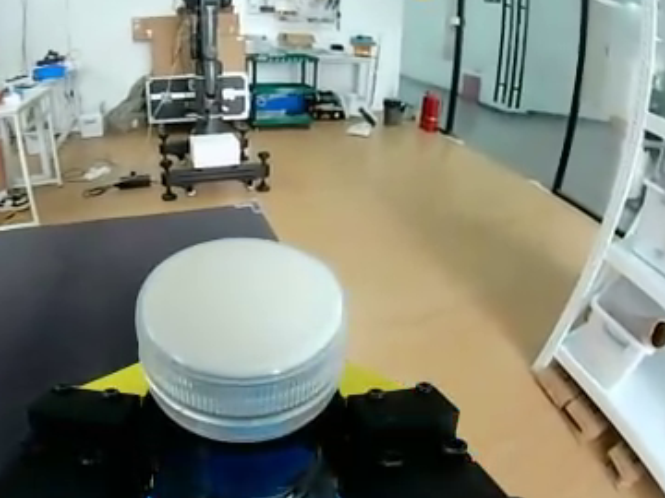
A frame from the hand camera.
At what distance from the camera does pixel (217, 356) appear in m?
0.06 m
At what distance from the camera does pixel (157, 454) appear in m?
0.08 m
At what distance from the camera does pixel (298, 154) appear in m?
3.05 m
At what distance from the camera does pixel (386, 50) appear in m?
4.29 m
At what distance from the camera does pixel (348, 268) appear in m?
1.85 m
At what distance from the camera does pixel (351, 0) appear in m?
3.82 m
